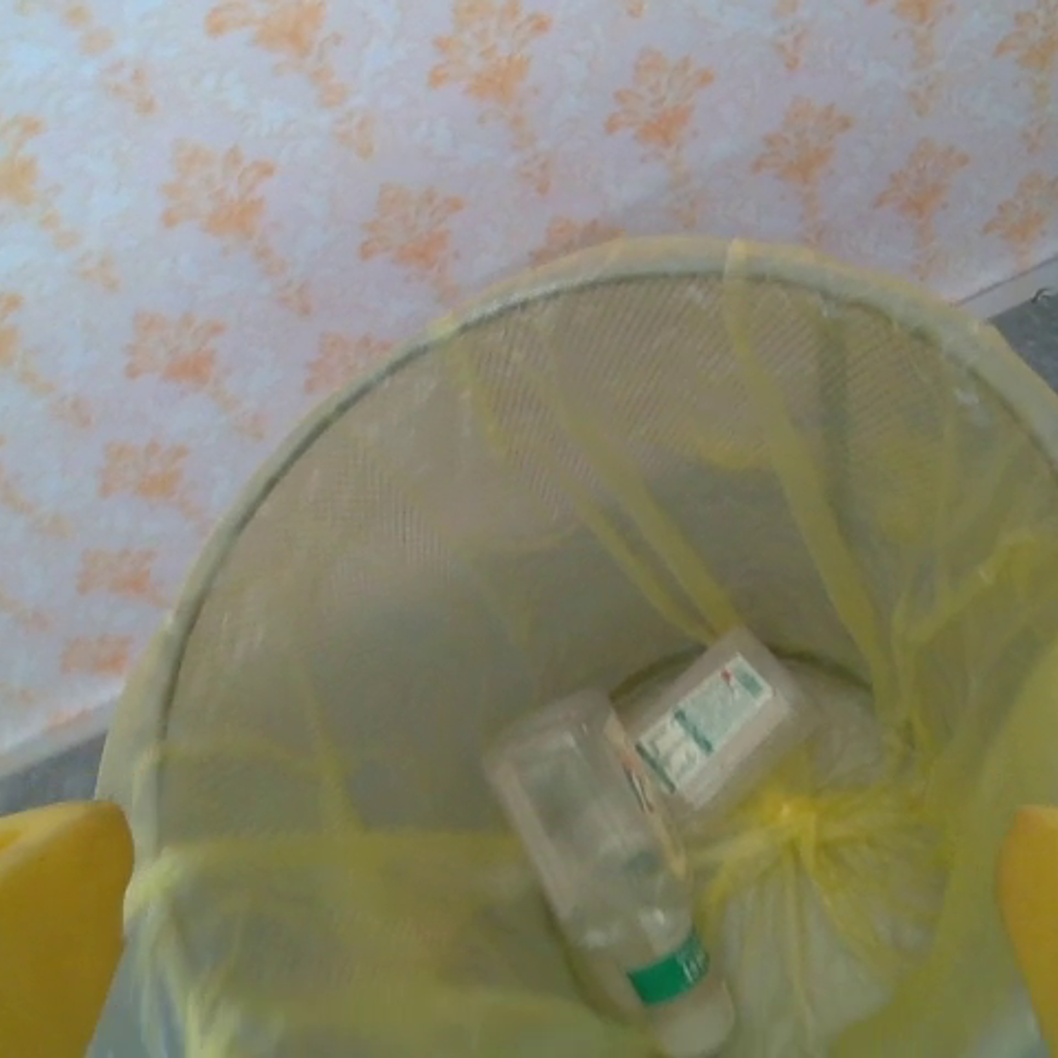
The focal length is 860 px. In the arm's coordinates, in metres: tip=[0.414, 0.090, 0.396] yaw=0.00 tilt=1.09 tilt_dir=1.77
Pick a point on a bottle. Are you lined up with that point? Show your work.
Bottle: at (567, 776)
Spot straight below the gripper: (855, 1039)
Gap right in the picture ≈ -0.115 m
Gap up in the picture ≈ 0.114 m
Picture right, in the arm's axes = (cos(yaw), sin(yaw)) = (cos(0.00), sin(0.00)) = (1.000, 0.000)
Picture up, in the arm's axes = (-sin(yaw), cos(yaw)) = (0.000, 1.000)
Move = gap right × picture right + gap up × picture up = -0.115 × (1.000, 0.000) + 0.114 × (0.000, 1.000) = (-0.115, 0.114) m
New position = tip + move = (0.414, 0.090) + (-0.115, 0.114) = (0.299, 0.204) m
Distance to move = √((-0.115)² + 0.114²) = 0.162 m
Lined up (within 0.02 m)? 0.162 ≥ 0.02, so no
